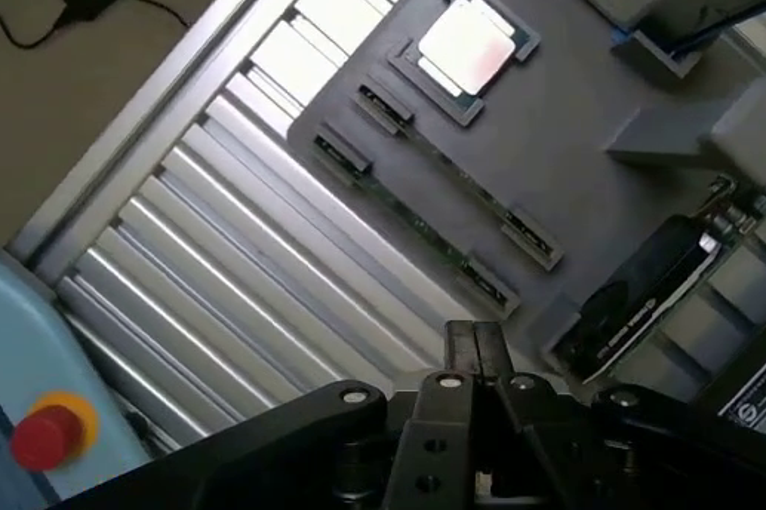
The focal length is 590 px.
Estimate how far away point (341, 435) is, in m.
0.097
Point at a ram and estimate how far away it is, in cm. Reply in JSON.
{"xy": [425, 229], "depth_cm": 33.0}
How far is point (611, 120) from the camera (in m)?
0.329
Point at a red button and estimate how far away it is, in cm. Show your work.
Position in the image: (43, 432)
Edge pixels: (28, 416), (65, 460)
Apparent size = √((65 − 28)² + (460 − 416)²) = 57 px
Physical size ≈ 2.9 cm
Depth = focal length × physical size / apparent size = 590 × 2.9 / 57 = 30.0 cm
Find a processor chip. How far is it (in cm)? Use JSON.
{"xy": [467, 48], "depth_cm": 31.5}
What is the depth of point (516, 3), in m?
0.327
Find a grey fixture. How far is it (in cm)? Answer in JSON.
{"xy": [591, 94], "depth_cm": 32.8}
